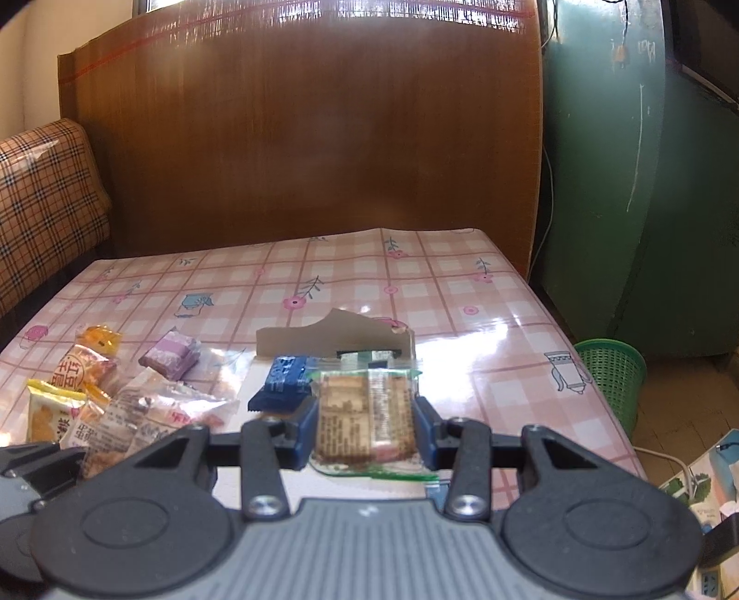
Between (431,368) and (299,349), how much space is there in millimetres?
132

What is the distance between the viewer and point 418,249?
551 millimetres

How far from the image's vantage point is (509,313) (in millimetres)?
401

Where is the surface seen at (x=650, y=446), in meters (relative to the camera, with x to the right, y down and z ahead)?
(0.699, 0.306, 0.607)

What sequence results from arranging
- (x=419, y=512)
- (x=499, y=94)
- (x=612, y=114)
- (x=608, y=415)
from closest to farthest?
(x=419, y=512), (x=608, y=415), (x=612, y=114), (x=499, y=94)

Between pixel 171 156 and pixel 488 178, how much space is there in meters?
1.019

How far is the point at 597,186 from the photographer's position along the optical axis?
0.680 metres

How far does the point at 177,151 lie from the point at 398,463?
115.5 cm

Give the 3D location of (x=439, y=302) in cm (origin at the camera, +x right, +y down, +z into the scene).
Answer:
(8.7, -2.6, 42.4)

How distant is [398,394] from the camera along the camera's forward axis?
127 mm

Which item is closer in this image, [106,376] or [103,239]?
[106,376]

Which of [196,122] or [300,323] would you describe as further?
[196,122]

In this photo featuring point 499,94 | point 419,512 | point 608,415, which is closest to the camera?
point 419,512

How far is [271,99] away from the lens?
2.708 feet

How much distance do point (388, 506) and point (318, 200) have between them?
1037mm

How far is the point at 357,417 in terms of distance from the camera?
12.1 cm

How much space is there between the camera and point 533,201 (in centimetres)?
98.9

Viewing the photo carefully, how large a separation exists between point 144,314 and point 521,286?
536 millimetres

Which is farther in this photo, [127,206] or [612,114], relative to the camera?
[127,206]

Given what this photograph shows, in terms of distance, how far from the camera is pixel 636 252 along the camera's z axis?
1.855ft

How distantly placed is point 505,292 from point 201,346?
15.33 inches

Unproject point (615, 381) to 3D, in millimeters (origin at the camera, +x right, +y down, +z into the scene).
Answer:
(507, 121, 574)

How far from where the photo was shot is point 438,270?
1.624ft
